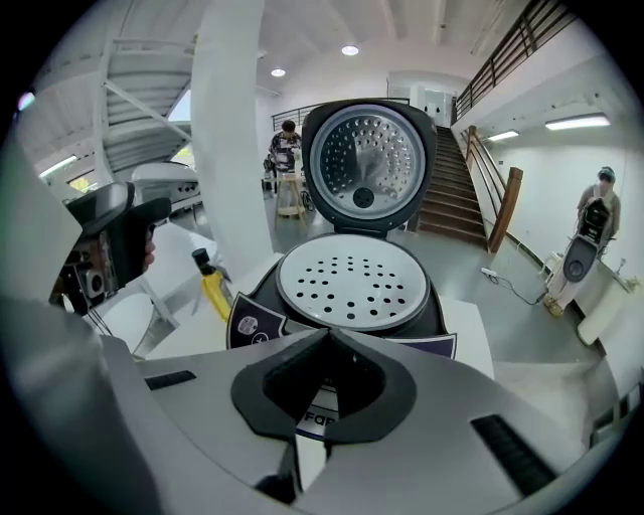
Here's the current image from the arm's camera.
distance from camera to the point at 302,235? (Unit: cm) Roughly is fine. Answer in JSON.
=> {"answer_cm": 210}
What's the depth of the point at 270,246 in this frame? (Unit: cm) Roughly is fine. Answer in JSON.
=> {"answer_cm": 92}
Tell me the distance from the viewpoint to the point at 429,221. (Unit: cm) Roughly is fine. Answer in JSON.
=> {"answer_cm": 219}
What's the z-distance of the point at 284,211 from the camera? (Unit: cm) Roughly is fine. Answer in JSON.
=> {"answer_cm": 208}
Estimate how far from the lens the point at 290,174 is. (Unit: cm) Roughly is fine. Answer in JSON.
=> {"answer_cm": 173}
